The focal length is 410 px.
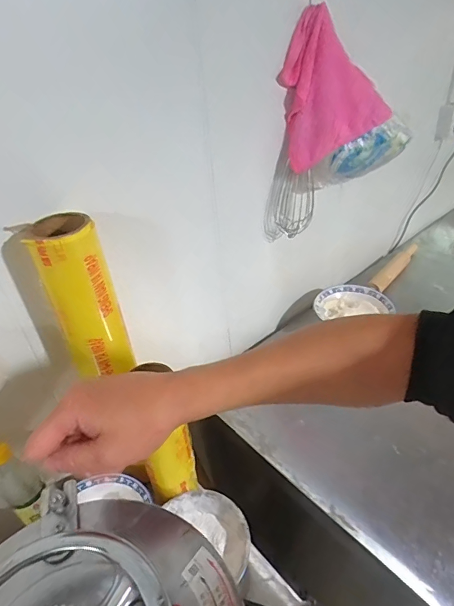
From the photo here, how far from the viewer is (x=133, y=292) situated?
767mm

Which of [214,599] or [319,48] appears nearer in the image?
[214,599]

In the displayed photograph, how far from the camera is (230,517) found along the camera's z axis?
728 millimetres

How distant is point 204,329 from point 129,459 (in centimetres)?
58.7

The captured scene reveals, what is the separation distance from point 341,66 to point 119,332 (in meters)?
0.58

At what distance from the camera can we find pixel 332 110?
2.425 ft

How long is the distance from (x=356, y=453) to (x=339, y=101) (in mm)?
651

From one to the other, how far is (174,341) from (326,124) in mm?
513

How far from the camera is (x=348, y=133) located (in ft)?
2.59

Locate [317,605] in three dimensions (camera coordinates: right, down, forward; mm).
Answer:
(194, 650, 869)

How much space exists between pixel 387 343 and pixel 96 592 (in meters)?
0.30

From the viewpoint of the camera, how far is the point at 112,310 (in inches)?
23.94

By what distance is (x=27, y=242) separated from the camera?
519 millimetres

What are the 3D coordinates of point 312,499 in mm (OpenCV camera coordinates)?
(149, 343, 709)

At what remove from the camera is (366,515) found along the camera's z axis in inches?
27.15

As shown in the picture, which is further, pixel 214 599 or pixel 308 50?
pixel 308 50

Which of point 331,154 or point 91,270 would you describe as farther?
point 331,154

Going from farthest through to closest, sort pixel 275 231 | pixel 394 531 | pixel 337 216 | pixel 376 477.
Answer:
pixel 337 216 > pixel 275 231 > pixel 376 477 > pixel 394 531

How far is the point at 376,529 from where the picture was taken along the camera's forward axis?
67.2 cm

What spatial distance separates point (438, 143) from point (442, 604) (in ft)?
4.11

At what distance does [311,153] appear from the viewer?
826 mm

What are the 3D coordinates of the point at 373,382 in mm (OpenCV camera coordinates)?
(127, 69, 354)

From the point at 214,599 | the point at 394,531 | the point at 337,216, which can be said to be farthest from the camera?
the point at 337,216
